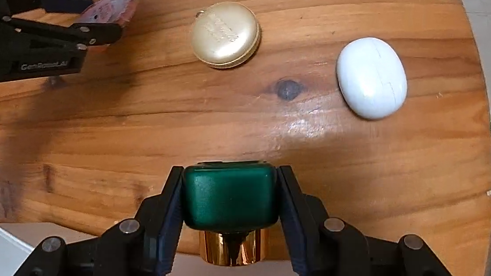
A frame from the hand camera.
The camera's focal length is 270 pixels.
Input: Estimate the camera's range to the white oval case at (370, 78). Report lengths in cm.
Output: 15.2
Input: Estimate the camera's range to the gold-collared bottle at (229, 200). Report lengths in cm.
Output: 9.4
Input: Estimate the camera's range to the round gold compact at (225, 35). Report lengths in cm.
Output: 19.1
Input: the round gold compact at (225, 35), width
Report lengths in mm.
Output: 52
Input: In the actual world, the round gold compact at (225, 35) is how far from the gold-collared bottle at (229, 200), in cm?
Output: 12.8
